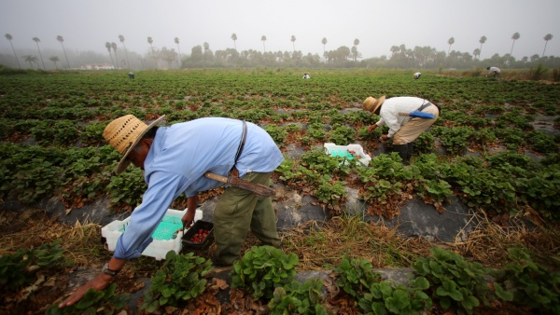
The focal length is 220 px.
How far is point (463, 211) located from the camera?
3715 millimetres

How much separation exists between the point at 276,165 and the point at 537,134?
28.2ft

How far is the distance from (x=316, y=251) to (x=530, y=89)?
22.5 meters

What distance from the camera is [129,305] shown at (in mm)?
2102

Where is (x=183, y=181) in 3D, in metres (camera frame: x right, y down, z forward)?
(-0.85, 0.21, 1.94)

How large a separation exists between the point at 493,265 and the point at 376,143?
393cm

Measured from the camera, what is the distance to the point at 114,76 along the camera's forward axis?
32.8 meters

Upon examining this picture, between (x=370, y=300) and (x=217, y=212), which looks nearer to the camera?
(x=370, y=300)

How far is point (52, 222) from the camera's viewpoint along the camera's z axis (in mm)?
3824

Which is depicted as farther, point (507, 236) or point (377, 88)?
point (377, 88)

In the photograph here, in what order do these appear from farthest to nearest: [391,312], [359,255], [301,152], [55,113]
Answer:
[55,113] → [301,152] → [359,255] → [391,312]

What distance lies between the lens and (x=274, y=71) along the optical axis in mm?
42031

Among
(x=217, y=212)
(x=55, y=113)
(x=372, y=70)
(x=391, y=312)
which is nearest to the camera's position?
(x=391, y=312)

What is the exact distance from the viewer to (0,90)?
653 inches

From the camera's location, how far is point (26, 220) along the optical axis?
383cm

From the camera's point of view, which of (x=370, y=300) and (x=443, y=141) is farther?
(x=443, y=141)

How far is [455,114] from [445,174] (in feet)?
21.8

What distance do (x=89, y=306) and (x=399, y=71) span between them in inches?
1816

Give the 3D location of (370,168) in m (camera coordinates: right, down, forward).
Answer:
(1.78, 0.21, 4.34)

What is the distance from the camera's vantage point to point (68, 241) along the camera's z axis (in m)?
3.39

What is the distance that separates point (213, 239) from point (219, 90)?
15234mm

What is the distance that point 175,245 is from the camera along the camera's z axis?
2.99m

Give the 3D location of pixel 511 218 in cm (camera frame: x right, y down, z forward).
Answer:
(370, 97, 350)
